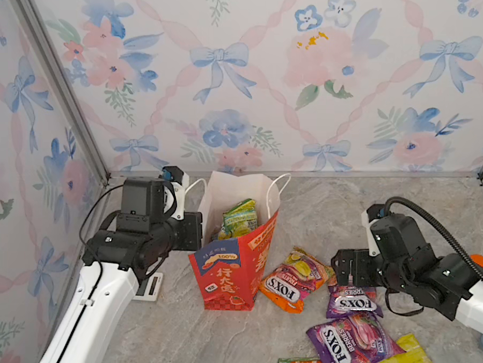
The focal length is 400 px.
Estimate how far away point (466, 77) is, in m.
1.025
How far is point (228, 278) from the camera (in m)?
0.870
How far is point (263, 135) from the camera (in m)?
1.163
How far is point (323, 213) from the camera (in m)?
1.153
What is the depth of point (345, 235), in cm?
109.0
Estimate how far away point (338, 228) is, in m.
1.107
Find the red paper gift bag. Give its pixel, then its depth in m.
(240, 210), 0.909 m
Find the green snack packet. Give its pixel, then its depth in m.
(241, 219), 0.916 m
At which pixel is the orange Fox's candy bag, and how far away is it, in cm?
(287, 285), 94.9 cm
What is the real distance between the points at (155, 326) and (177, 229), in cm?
35.5
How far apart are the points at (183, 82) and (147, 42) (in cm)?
12.4
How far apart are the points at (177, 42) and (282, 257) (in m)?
0.585
